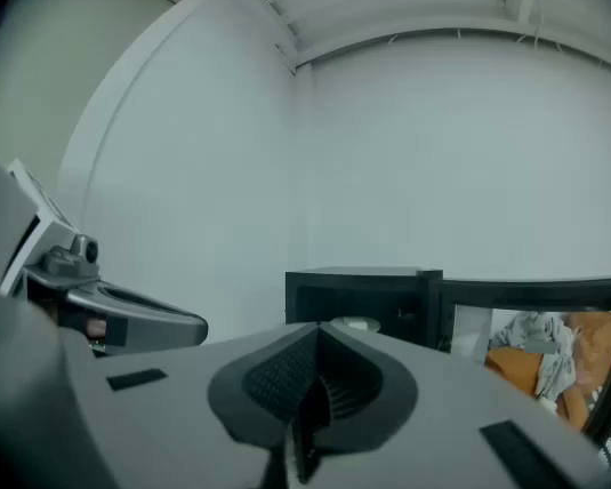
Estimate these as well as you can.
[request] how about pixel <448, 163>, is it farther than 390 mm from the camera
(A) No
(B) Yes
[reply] (B) Yes
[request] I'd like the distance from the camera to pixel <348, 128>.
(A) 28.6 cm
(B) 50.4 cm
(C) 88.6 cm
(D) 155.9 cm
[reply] (C) 88.6 cm
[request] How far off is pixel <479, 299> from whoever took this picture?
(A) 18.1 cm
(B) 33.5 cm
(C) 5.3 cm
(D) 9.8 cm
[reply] (A) 18.1 cm
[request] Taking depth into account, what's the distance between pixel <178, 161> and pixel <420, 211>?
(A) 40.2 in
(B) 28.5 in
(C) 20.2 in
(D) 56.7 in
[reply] (A) 40.2 in
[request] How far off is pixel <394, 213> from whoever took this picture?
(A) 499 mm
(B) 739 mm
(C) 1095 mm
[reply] (B) 739 mm
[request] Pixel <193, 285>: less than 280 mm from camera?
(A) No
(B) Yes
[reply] (A) No
